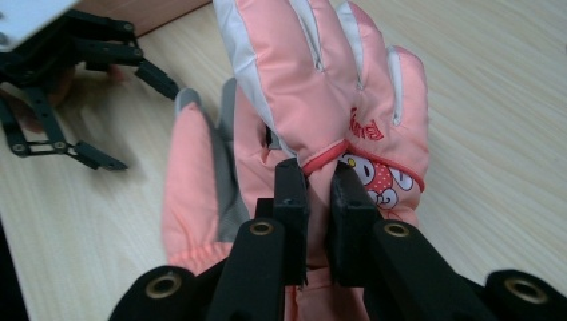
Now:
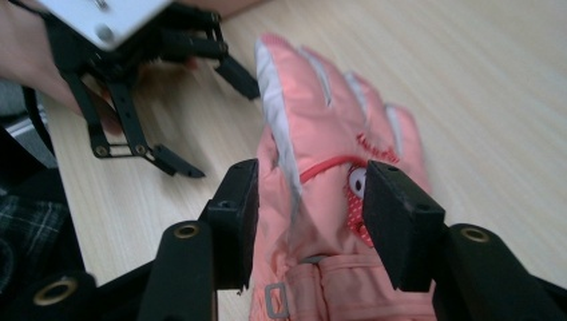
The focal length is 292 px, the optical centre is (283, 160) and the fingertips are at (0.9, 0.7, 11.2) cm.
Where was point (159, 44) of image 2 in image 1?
[75, 53]
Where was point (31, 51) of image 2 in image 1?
out of view
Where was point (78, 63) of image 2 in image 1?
out of view
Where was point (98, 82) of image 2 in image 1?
[17, 88]
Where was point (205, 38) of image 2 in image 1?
[120, 45]
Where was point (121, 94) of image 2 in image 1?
[36, 96]
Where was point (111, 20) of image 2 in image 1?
[7, 27]
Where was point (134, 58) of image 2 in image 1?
[48, 64]
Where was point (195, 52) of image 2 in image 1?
[114, 60]
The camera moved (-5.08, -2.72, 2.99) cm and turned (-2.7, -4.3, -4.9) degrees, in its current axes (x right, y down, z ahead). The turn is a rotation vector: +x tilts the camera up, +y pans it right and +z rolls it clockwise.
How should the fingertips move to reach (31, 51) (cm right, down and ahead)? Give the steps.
In image 1: out of view, so can't triangulate
Depth by eye ≈ 16.8 cm
Right of the camera = (x - centre x) × depth / focal length = (31 - 283) × 16.8 / 292 = -14.5 cm
Down from the camera = (y - centre y) × depth / focal length = (51 - 160) × 16.8 / 292 = -6.3 cm
Offset = (right, down, depth) - fingertips = (-14.5, -6.3, 16.8) - (0.9, 0.7, 11.2) = (-15.4, -7.0, 5.6) cm
Is that point where the fingertips would close? no
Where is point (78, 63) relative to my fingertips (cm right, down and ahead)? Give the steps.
In image 1: out of view, so can't triangulate
Depth by eye ≈ 17.1 cm
Right of the camera = (x - centre x) × depth / focal length = (78 - 283) × 17.1 / 292 = -12.0 cm
Down from the camera = (y - centre y) × depth / focal length = (63 - 160) × 17.1 / 292 = -5.7 cm
Offset = (right, down, depth) - fingertips = (-12.0, -5.7, 17.1) - (0.9, 0.7, 11.2) = (-12.9, -6.4, 5.9) cm
Is that point where the fingertips would close? no
